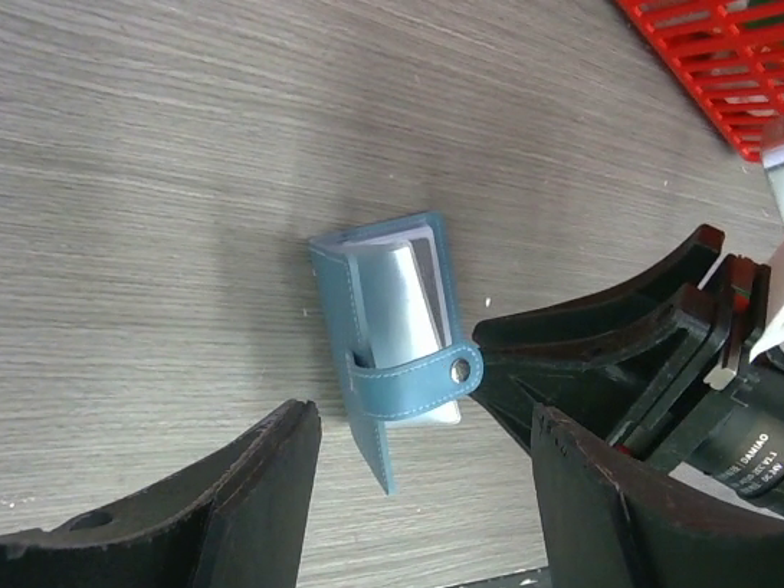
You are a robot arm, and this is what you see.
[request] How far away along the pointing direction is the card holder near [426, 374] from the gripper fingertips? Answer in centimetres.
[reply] Around 4.6 cm to go.
